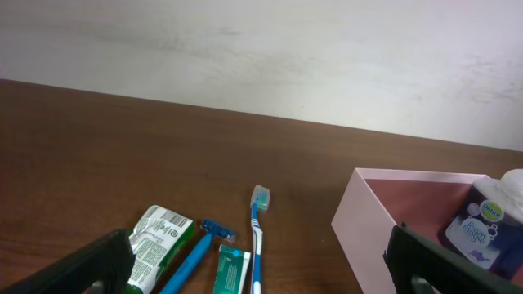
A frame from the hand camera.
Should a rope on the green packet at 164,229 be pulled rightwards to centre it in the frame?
Yes.
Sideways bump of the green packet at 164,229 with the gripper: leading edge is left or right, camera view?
Left.
